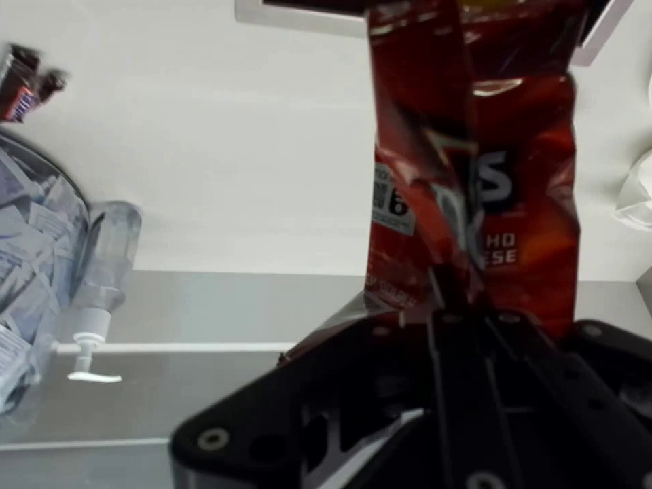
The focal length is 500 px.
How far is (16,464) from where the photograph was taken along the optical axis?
0.522m

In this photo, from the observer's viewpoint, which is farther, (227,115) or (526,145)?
(227,115)

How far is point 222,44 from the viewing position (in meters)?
0.381

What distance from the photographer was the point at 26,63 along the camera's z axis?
38.3 centimetres

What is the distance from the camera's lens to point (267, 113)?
437 mm

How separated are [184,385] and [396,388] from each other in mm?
510

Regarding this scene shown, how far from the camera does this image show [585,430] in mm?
78

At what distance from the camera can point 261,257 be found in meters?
0.627

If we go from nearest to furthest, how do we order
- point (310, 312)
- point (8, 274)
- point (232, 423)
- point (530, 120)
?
point (232, 423)
point (530, 120)
point (8, 274)
point (310, 312)

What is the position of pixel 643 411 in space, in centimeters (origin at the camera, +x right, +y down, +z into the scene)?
(7.0, 3.7, 10.6)

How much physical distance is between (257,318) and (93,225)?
21.3cm

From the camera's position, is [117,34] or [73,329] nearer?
[117,34]

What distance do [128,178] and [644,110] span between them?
49.5cm

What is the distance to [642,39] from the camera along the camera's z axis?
0.383 metres

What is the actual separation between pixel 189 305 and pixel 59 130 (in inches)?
9.97

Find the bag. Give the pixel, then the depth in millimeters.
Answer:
[532,223], 150 millimeters

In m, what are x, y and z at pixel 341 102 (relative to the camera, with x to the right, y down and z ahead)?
(0.014, -0.123, 0.430)

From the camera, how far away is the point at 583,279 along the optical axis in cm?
72.1
